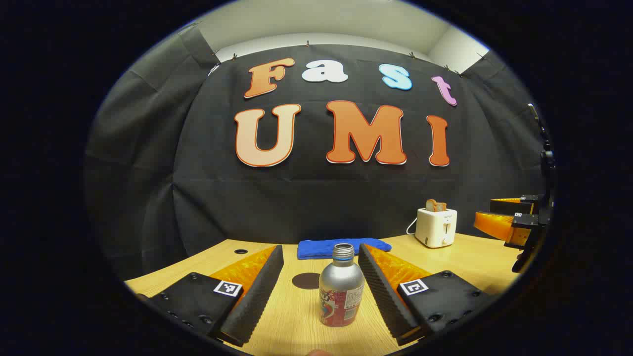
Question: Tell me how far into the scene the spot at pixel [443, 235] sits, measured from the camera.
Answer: ~43.1 cm

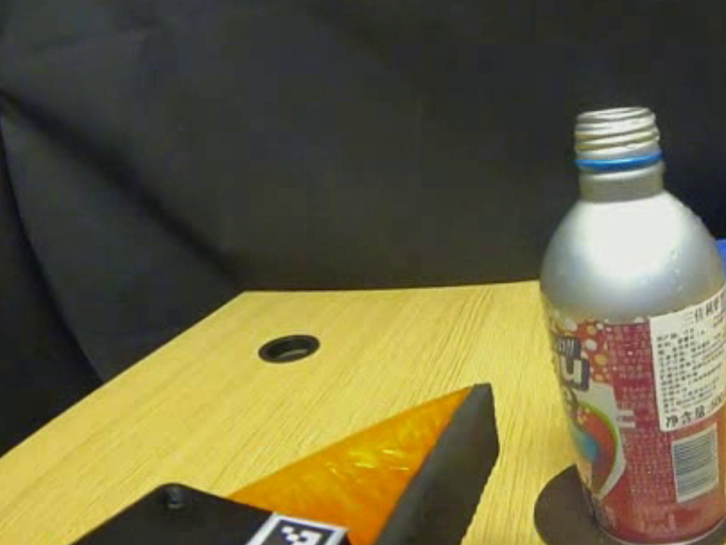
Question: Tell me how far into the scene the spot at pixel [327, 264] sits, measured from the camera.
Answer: ~57.1 cm

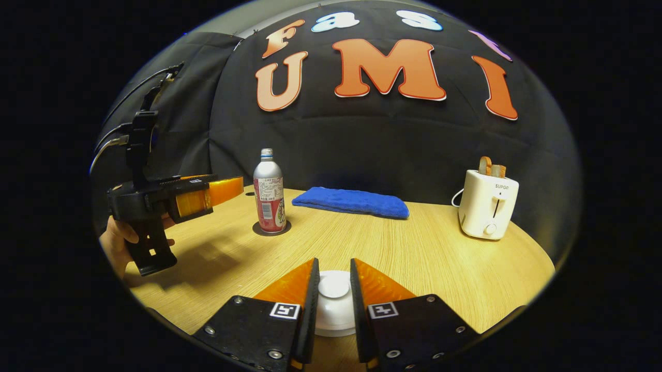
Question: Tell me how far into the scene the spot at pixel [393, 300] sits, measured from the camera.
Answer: ~7.4 cm

